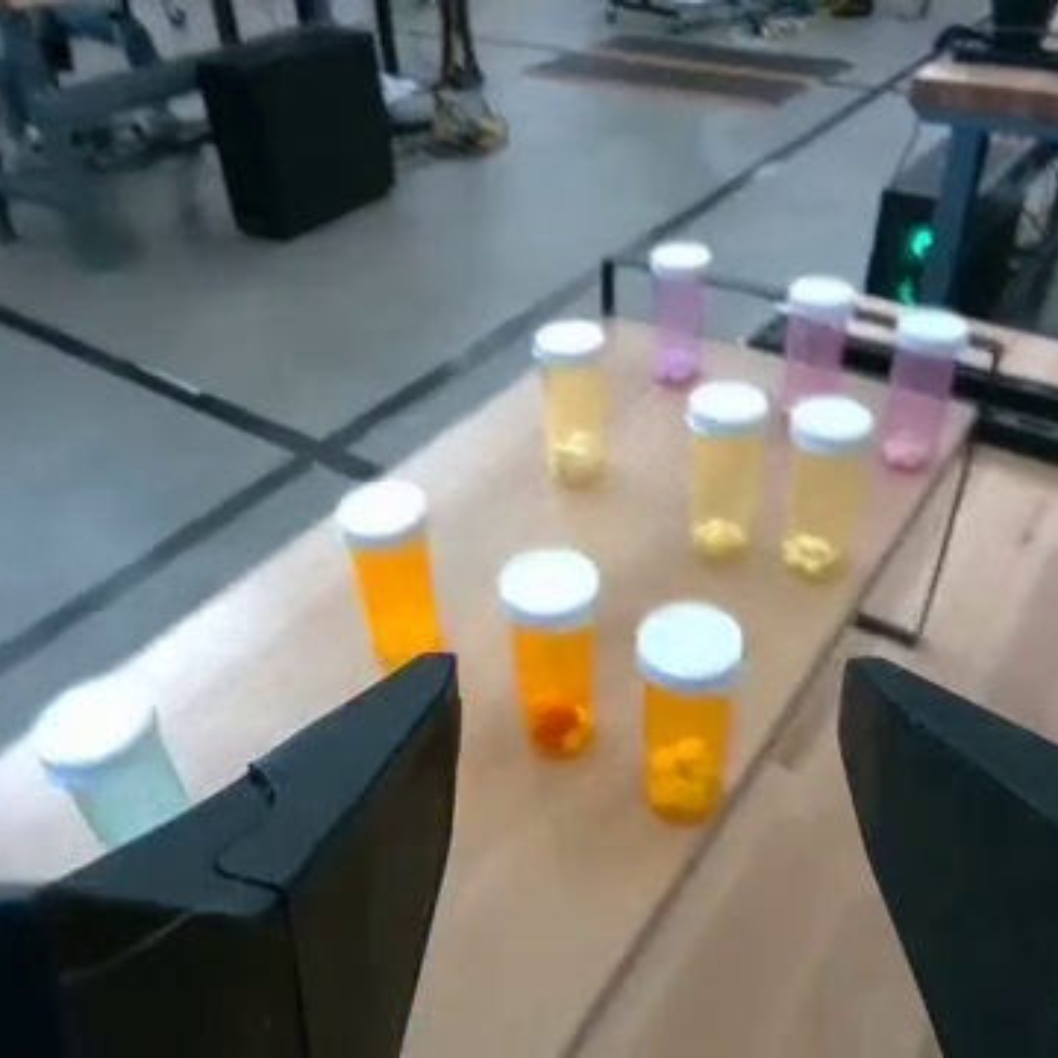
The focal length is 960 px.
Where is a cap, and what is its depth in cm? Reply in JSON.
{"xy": [548, 577], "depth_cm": 25.4}
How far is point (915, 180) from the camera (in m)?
1.945
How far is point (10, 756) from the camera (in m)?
0.285
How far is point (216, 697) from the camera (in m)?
0.302
